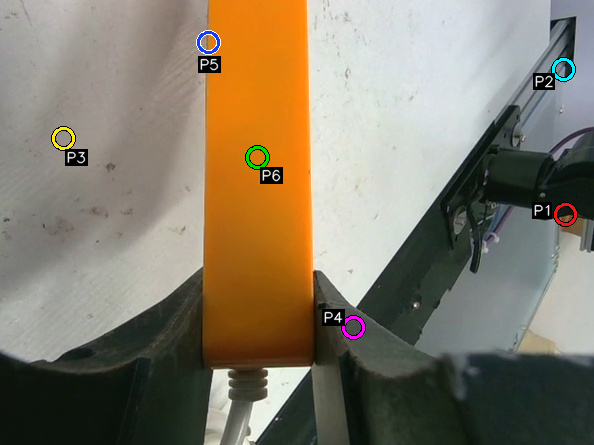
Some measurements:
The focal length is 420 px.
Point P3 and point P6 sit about nine centimetres from each other.
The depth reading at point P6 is twelve centimetres.
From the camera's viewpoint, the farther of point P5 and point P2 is point P2.
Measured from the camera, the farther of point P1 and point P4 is point P1.
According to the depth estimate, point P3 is sixteen centimetres from the camera.
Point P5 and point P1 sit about forty-two centimetres from each other.
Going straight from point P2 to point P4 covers seventy-two centimetres.
